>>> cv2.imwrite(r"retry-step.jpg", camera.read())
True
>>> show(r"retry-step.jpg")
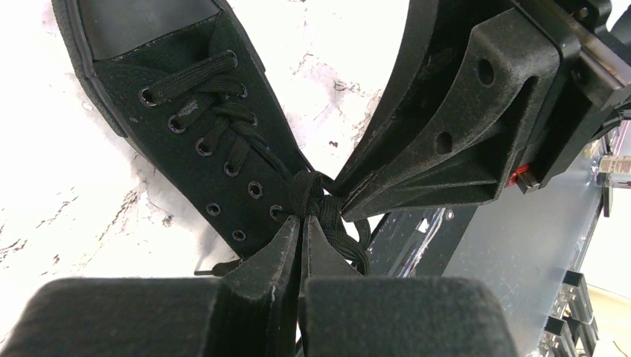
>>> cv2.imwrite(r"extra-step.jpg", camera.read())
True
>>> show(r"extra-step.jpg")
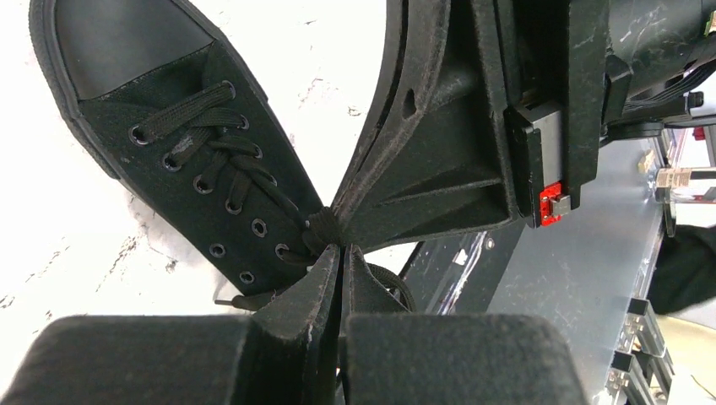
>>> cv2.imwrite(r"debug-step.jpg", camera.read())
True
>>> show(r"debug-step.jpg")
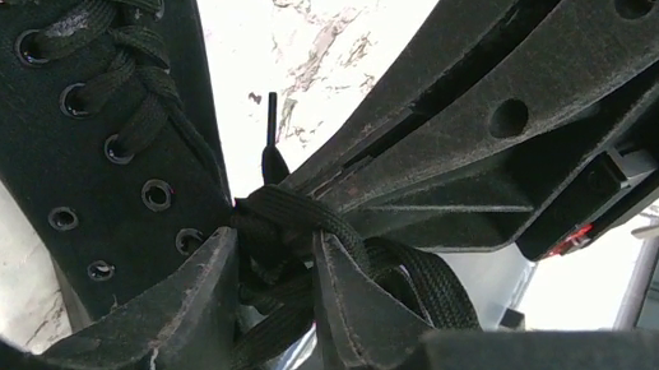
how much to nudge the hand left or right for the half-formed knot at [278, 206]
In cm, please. right by 0.1
